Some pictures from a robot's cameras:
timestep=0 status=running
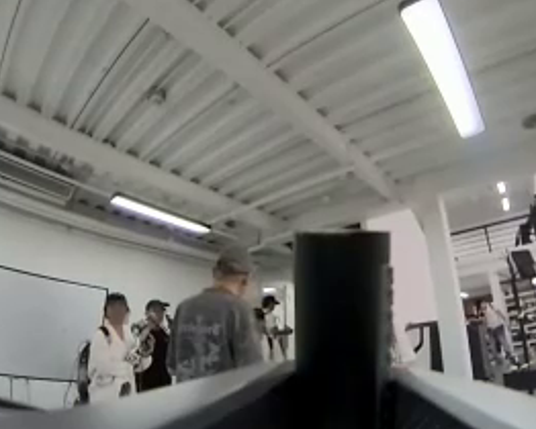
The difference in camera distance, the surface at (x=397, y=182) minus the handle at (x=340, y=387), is 3.14 m.
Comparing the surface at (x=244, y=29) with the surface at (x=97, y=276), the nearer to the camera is the surface at (x=244, y=29).
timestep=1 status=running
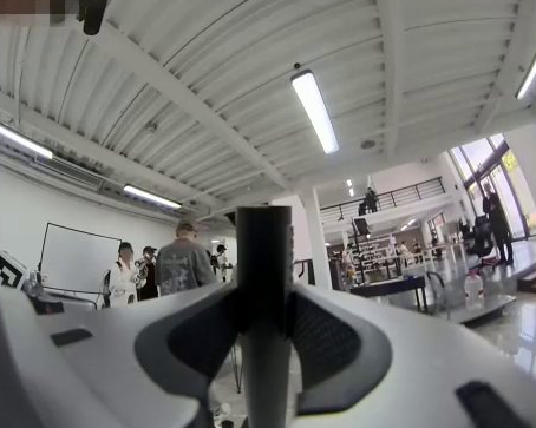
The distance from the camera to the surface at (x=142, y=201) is 3.78 m.
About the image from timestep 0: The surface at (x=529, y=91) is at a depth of 1.69 m.
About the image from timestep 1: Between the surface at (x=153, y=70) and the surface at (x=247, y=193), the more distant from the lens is the surface at (x=247, y=193).
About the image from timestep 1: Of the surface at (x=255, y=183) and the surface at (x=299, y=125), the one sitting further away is the surface at (x=255, y=183).
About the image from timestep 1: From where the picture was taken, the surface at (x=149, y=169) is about 2.60 m away.
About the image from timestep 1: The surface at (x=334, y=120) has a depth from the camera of 1.98 m.
